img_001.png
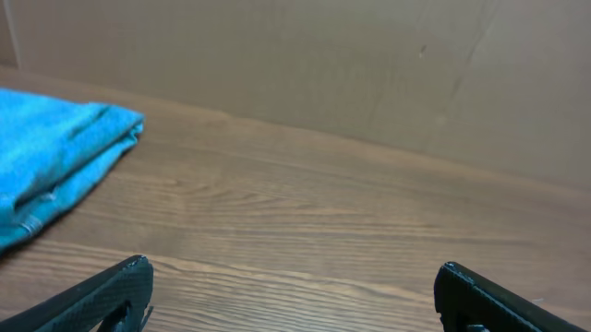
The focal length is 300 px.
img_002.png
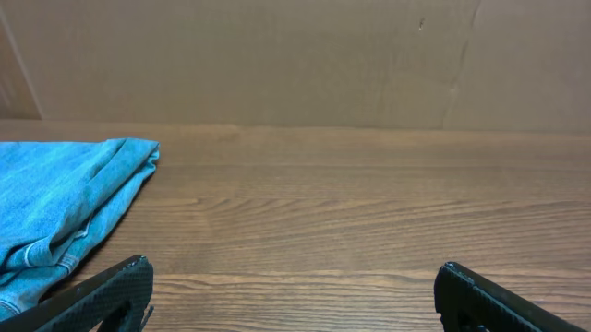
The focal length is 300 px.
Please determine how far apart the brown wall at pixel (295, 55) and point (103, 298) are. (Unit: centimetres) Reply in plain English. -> The distance from the brown wall at pixel (295, 55) to point (103, 298) is 54.2 cm.
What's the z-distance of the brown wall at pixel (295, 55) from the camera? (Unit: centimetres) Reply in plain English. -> The depth of the brown wall at pixel (295, 55) is 55.7 cm.
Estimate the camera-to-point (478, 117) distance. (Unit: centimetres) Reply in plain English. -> Point (478, 117) has a depth from the camera of 64.6 cm.
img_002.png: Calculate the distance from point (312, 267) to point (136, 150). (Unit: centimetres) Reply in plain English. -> A string stretched from point (312, 267) to point (136, 150) would measure 28.8 cm.
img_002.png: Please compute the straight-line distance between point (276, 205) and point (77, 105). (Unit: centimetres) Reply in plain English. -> Point (77, 105) lies at a distance from point (276, 205) of about 46.5 cm.
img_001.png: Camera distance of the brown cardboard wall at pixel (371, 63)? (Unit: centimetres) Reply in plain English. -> The z-distance from the camera to the brown cardboard wall at pixel (371, 63) is 57.3 cm.
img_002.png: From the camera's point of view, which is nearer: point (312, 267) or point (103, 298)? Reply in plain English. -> Of point (312, 267) and point (103, 298), the lower depth value goes to point (103, 298).
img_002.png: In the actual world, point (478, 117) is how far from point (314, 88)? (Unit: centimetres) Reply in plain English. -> The real-world distance between point (478, 117) and point (314, 88) is approximately 36.4 cm.
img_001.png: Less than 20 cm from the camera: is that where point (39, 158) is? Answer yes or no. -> no
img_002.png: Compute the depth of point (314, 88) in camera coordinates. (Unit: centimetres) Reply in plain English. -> The camera sees point (314, 88) at a depth of 58.9 cm.
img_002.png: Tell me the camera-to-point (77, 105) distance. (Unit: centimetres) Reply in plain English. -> From the lens, point (77, 105) is about 57.1 cm away.
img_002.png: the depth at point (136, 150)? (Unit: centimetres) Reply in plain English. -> Point (136, 150) sits 41.1 cm from the camera.
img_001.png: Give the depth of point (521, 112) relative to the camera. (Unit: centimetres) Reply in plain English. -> Point (521, 112) lies at roughly 64.4 cm from the camera.
